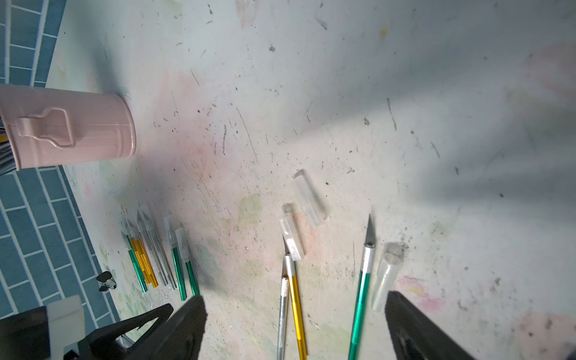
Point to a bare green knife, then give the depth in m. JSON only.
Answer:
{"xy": [361, 280], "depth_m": 0.155}

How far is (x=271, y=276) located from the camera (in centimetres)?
21.9

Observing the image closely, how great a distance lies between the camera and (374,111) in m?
0.130

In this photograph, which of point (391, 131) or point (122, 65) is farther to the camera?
point (122, 65)

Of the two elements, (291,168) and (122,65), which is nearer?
(291,168)

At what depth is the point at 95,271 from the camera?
0.646 m

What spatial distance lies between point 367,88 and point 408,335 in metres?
0.123

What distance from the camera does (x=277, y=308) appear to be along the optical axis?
0.737ft

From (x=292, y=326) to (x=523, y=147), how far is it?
0.228m

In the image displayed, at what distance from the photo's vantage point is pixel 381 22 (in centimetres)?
11.8

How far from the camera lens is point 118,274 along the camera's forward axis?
536 mm

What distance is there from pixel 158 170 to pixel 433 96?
33.0 centimetres

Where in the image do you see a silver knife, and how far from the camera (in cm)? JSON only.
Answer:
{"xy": [283, 311], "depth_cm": 21.4}

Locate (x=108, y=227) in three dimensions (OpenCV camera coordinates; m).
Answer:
(-0.438, 0.092, 0.486)

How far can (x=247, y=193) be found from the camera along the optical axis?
0.688 feet

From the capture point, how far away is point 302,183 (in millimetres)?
170

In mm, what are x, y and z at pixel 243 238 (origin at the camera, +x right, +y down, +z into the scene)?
(-53, 55, 229)

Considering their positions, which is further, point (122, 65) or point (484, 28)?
point (122, 65)

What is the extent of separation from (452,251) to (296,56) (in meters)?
0.160
